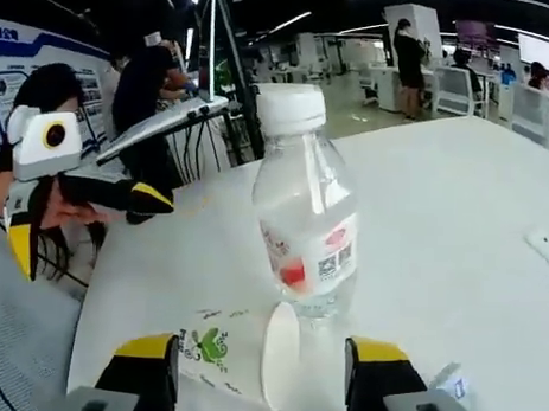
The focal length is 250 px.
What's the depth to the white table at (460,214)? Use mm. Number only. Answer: 272
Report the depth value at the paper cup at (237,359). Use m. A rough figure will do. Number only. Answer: 0.12
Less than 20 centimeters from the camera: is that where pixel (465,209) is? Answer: No.
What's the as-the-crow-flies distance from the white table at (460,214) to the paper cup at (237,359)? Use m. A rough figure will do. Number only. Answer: 0.32
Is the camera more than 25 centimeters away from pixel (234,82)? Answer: Yes.
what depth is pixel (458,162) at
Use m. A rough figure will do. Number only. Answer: 0.39
